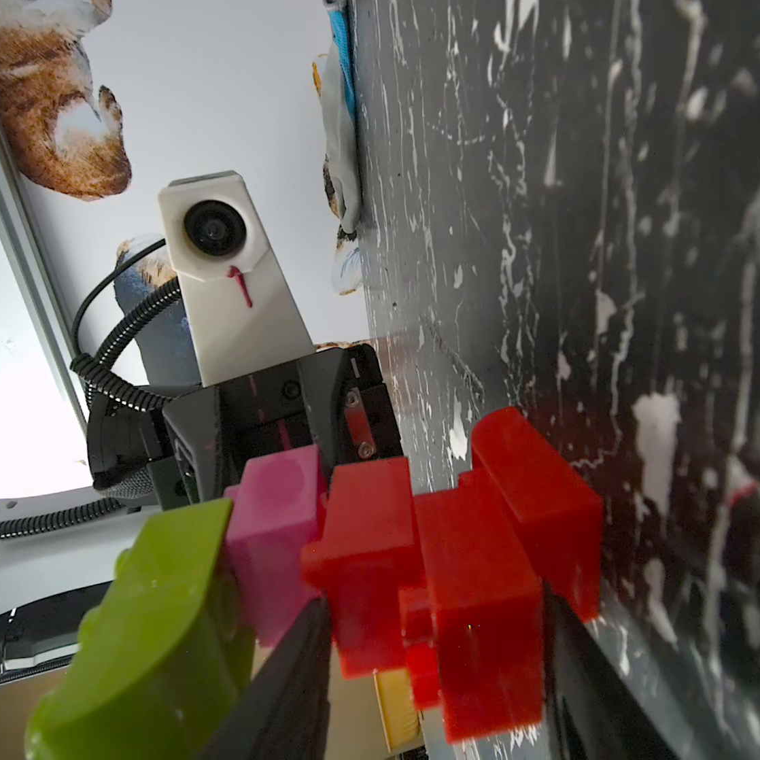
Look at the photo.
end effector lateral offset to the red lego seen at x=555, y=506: right by 2.2 cm
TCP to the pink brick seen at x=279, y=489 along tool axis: 2.1 cm
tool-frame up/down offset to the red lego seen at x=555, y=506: up by 2.2 cm
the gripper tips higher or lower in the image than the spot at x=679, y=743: higher
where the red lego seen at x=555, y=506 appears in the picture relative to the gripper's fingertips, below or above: above
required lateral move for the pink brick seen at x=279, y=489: left
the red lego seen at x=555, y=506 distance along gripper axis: 0.8 cm
